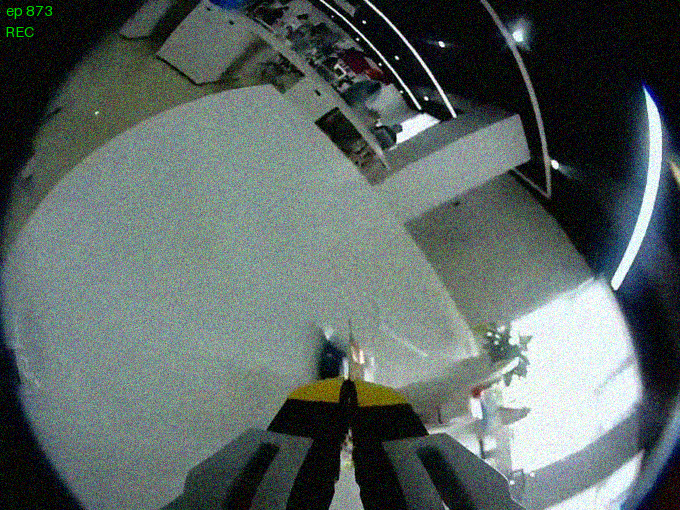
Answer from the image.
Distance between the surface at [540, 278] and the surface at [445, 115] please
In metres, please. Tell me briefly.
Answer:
4.14 m or so.
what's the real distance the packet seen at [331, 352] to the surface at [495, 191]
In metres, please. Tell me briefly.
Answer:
About 3.55 m.
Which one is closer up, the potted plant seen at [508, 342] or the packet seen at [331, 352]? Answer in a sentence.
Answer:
The packet is in front.
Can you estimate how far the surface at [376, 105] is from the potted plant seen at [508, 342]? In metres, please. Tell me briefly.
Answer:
Close to 6.18 m.
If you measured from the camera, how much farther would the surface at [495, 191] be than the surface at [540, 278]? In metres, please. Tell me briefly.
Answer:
0.76 m more distance.
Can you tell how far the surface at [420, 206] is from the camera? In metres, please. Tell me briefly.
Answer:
Around 2.55 m.
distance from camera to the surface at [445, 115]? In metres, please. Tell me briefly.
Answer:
3.79 m, roughly.
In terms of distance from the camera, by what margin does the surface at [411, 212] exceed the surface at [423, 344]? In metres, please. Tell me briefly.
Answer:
About 2.11 m further away.
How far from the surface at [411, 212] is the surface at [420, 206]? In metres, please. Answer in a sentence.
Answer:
The distance is about 0.14 m.
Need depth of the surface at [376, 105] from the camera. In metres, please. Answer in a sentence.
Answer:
That's 4.67 m.
